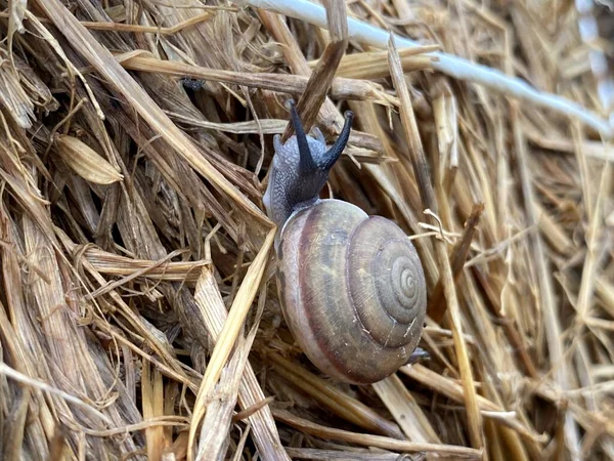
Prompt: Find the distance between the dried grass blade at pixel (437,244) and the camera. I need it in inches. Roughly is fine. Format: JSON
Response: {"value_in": 4}

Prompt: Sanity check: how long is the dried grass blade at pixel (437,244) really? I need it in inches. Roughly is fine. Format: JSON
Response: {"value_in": 2}

